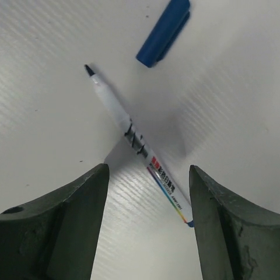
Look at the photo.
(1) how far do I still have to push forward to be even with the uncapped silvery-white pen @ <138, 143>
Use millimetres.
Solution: 12 millimetres
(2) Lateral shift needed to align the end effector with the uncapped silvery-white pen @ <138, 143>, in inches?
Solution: 0.5 inches to the left
